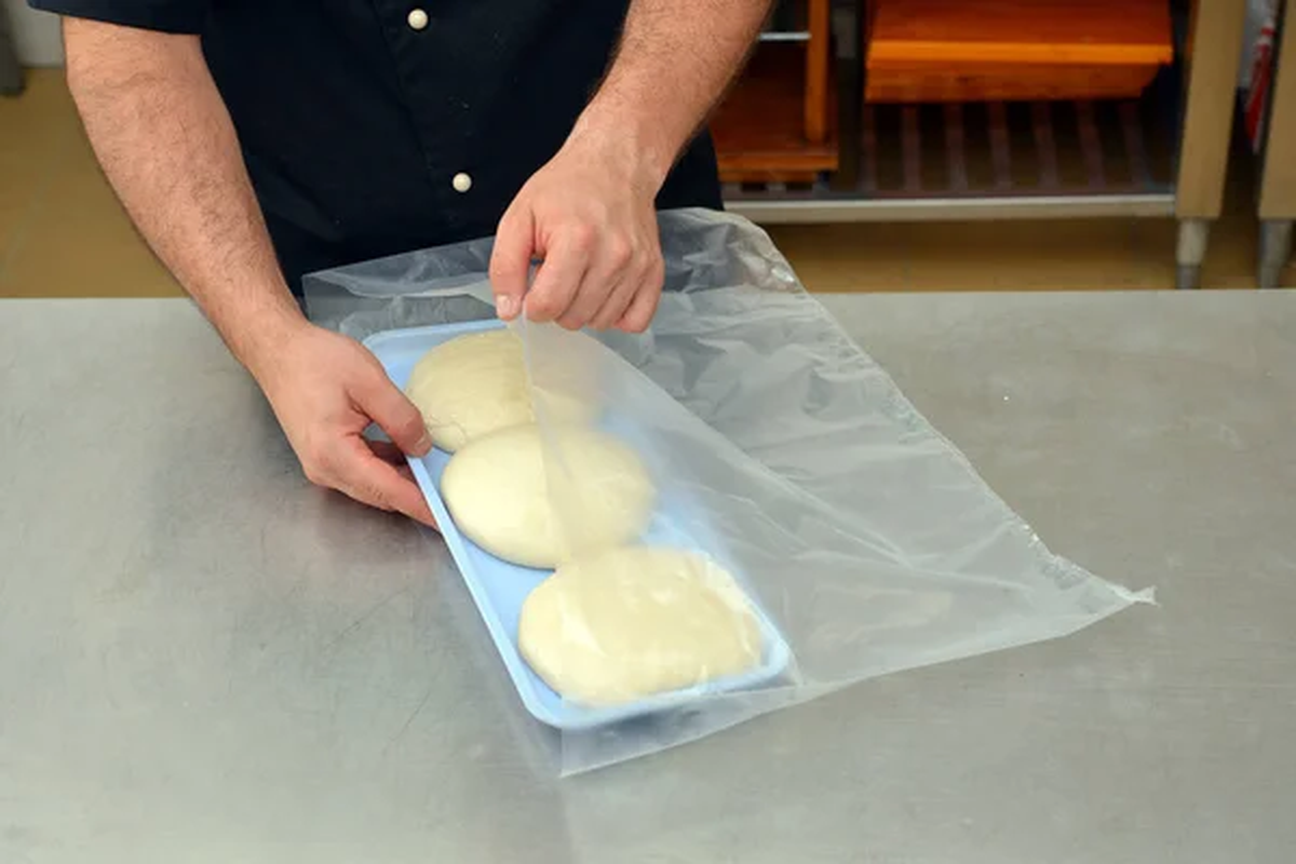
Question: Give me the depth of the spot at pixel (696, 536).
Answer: Approximately 147.8 cm

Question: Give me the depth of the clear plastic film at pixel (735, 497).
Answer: Approximately 149.2 cm

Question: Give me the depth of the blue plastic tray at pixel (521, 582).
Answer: Approximately 146.2 cm

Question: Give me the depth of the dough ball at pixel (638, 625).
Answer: Approximately 141.4 cm

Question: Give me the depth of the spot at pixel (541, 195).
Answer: Approximately 146.2 cm

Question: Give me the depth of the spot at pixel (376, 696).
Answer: Approximately 141.1 cm

